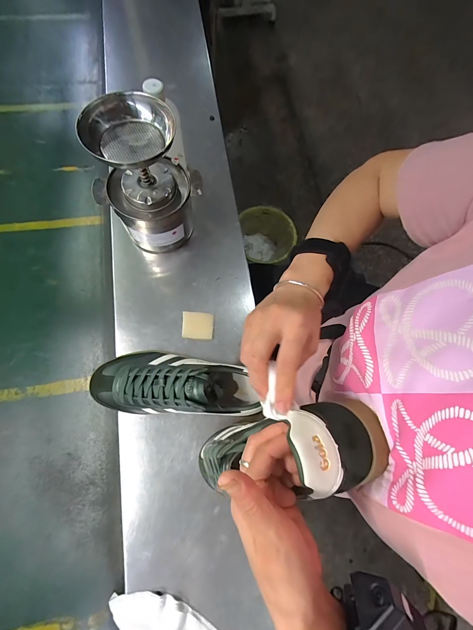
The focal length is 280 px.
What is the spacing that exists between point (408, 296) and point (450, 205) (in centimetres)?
9.5

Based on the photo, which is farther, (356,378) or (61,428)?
(61,428)

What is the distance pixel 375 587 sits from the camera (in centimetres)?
19.9

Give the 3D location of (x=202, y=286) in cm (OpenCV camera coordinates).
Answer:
(-6.8, -5.8, 56.5)

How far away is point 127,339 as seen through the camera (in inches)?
20.89

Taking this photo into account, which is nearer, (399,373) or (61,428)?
(399,373)

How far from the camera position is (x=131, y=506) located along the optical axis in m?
0.457

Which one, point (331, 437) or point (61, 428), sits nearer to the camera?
point (331, 437)

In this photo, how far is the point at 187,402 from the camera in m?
0.396

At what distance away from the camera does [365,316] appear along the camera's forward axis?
29.6 centimetres

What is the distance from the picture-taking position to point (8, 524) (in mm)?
460

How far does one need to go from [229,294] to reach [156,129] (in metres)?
0.297

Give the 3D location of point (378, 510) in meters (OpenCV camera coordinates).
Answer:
(0.126, 0.173, 0.248)

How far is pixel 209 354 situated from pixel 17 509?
15.89 inches

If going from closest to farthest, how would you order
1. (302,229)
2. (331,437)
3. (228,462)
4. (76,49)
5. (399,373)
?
(331,437) → (399,373) → (228,462) → (76,49) → (302,229)

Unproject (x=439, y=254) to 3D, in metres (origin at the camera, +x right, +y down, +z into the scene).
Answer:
(0.189, -0.057, 0.262)

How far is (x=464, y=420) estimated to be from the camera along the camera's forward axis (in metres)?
0.193

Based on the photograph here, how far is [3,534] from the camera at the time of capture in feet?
1.498

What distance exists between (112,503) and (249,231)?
4.101 feet

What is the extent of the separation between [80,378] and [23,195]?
18.17 inches

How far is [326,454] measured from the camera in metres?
0.221

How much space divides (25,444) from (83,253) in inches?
15.03

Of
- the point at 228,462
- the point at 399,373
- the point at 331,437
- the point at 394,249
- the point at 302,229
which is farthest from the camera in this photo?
the point at 302,229
